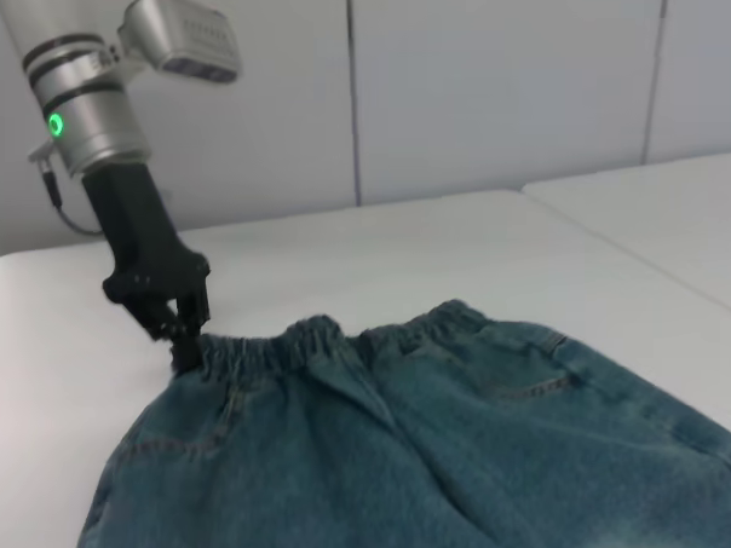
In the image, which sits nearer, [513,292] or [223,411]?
[223,411]

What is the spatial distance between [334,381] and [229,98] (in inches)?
16.41

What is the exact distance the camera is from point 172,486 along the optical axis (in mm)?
421

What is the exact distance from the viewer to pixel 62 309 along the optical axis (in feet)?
2.145

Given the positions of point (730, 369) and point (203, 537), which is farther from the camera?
point (730, 369)

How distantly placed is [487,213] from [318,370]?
38.0 centimetres

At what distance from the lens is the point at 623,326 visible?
1.878ft

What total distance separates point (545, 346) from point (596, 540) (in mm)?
181

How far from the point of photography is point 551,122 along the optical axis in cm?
90.3

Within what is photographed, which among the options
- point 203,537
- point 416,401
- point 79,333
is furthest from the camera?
point 79,333

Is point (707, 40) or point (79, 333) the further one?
point (707, 40)

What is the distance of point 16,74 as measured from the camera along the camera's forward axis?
2.445 feet

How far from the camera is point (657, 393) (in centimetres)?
46.8

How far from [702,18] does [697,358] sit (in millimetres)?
556

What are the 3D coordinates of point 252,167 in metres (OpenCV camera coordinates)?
(-0.128, -0.121, 0.832)

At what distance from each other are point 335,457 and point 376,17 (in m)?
0.529

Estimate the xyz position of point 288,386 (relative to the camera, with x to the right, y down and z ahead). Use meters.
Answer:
(-0.053, 0.078, 0.508)

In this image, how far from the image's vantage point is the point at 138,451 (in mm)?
451

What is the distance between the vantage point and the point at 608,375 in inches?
19.25

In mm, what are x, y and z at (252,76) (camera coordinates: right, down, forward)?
(-122, -212, 792)

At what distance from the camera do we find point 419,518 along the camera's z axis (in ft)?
1.259

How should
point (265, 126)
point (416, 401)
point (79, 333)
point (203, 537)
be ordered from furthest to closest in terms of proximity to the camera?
point (265, 126)
point (79, 333)
point (416, 401)
point (203, 537)

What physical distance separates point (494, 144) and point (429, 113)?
0.318 ft
